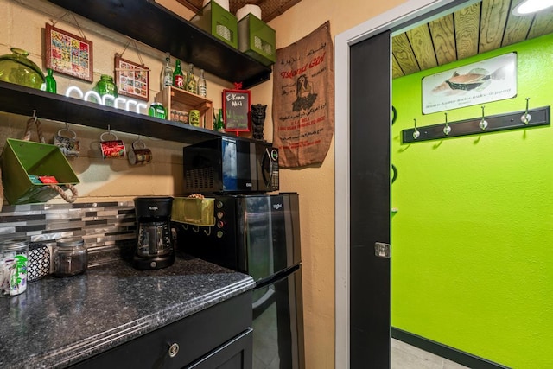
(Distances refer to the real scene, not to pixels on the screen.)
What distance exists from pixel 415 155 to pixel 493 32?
3.06ft

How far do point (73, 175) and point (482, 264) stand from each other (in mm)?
2533

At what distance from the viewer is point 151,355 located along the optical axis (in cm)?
63

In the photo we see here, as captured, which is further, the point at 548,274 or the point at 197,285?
the point at 548,274

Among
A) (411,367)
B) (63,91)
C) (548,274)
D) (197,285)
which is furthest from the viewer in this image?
(411,367)

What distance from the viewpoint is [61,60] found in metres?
1.02

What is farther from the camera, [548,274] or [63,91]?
[548,274]

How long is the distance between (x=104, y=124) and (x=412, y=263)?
7.93ft

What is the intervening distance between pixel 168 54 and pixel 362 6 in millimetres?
1122

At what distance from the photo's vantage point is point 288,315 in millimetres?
1241

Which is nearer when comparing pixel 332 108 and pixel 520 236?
pixel 332 108

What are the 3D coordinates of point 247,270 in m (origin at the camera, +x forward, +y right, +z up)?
(1.02, -0.13, -0.39)

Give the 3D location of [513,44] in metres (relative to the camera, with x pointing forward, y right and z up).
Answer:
(1.62, 1.68, 0.99)

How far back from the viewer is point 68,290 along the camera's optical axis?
0.80 m

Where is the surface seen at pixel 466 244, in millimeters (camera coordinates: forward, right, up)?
(1761, 1460, -459)

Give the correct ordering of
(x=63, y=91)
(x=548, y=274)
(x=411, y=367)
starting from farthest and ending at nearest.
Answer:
(x=411, y=367), (x=548, y=274), (x=63, y=91)

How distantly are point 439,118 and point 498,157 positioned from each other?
0.51 meters

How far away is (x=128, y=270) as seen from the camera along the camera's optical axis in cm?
98

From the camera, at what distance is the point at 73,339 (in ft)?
1.75

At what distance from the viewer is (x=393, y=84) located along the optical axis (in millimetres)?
2209

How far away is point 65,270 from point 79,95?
774mm

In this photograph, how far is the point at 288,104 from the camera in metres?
1.51

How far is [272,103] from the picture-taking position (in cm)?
160
